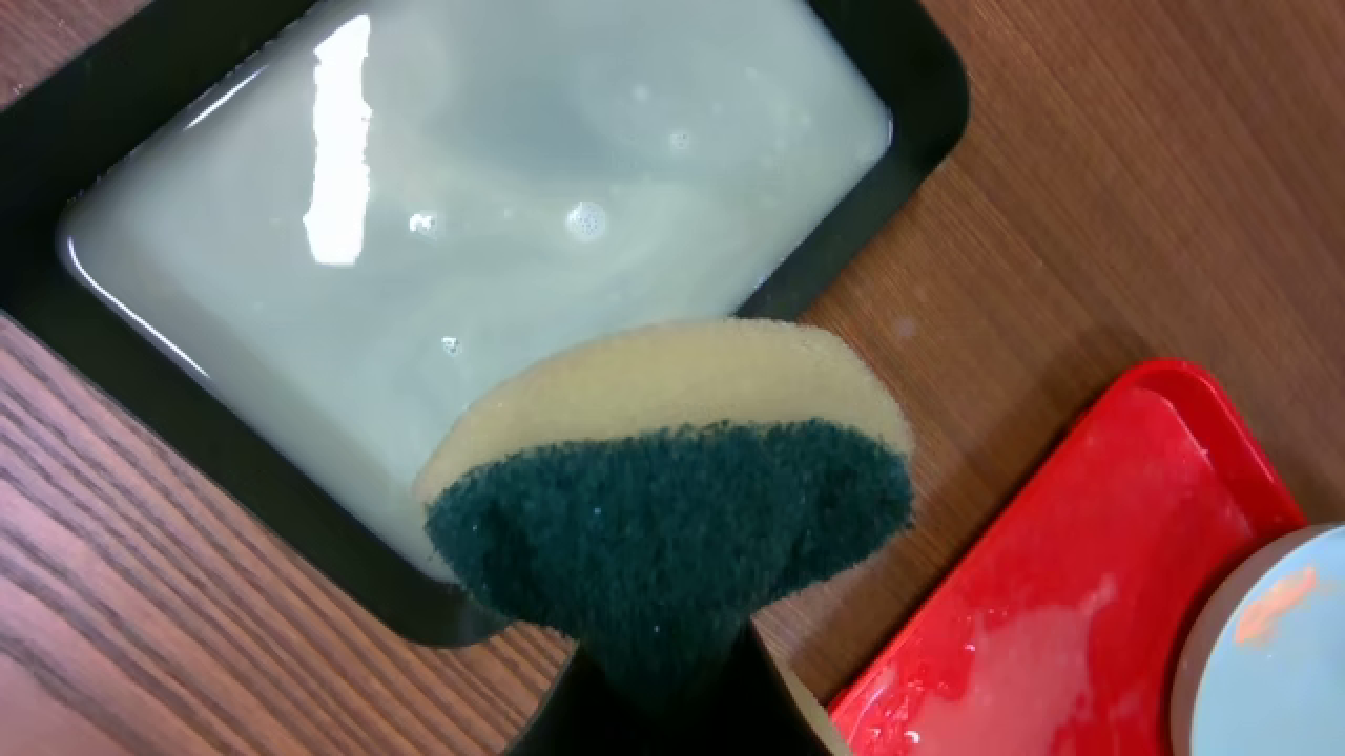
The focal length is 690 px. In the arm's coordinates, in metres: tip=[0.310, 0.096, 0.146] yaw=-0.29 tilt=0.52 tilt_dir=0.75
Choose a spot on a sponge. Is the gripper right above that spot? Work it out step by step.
Sponge: pixel (669, 479)
Going straight down, the gripper lands at: (549, 468)
Error right in the image ≈ -0.009 m (measured parallel to the ground, though from here the point appears right of the landing spot)
Error up in the image ≈ 0.026 m
Image right, in the arm's axes = (cos(yaw), sin(yaw)) = (cos(-0.29), sin(-0.29)) = (0.958, -0.286)
Image up, in the arm's axes = (-sin(yaw), cos(yaw)) = (0.286, 0.958)
Move = error right × image right + error up × image up = -0.009 × (0.958, -0.286) + 0.026 × (0.286, 0.958) = (-0.001, 0.027) m
Target = tip + move = (0.310, 0.096) + (-0.001, 0.027) = (0.309, 0.123) m
Length of the move = √((-0.001)² + 0.027²) = 0.027 m
Lined up (within 0.02 m)? 0.027 ≥ 0.02, so no
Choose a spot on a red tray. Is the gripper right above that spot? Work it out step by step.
Red tray: pixel (1024, 668)
Going straight down, the gripper lands at: (549, 468)
Error right in the image ≈ 0.216 m
Error up in the image ≈ -0.099 m
Image right, in the arm's axes = (cos(yaw), sin(yaw)) = (cos(-0.29), sin(-0.29)) = (0.958, -0.286)
Image up, in the arm's axes = (-sin(yaw), cos(yaw)) = (0.286, 0.958)
Move = error right × image right + error up × image up = 0.216 × (0.958, -0.286) + (-0.099) × (0.286, 0.958) = (0.179, -0.157) m
Target = tip + move = (0.310, 0.096) + (0.179, -0.157) = (0.489, -0.061) m
Length of the move = √(0.179² + (-0.157)²) = 0.238 m
Lined up (within 0.02 m)? 0.238 ≥ 0.02, so no
